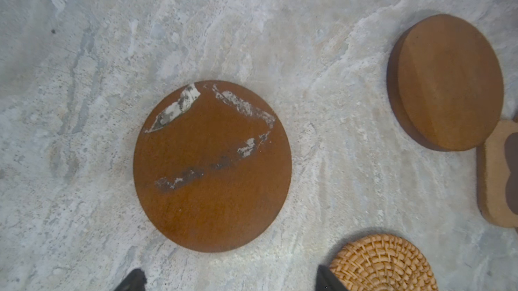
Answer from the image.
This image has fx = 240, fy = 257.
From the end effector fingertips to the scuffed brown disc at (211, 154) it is 83 mm.
